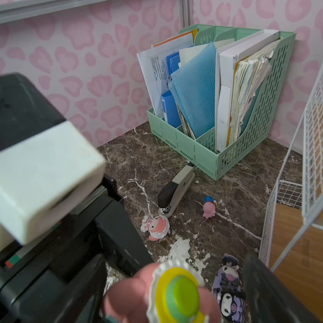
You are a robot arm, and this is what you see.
Tell me how far the end effector's fingertips are from the pink toy at pixel (x=158, y=225).
[1] 194 millimetres
[2] 313 millimetres
2
How far is the stapler at pixel (x=176, y=189) in front of your fingers, counting only the gripper's forward direction?
[1] 309 millimetres
[2] 213 millimetres
[3] 102 millimetres
[4] 148 millimetres
1
My fingers vs the stapler at pixel (x=176, y=189): how far apart, left to right?
3 millimetres to the right
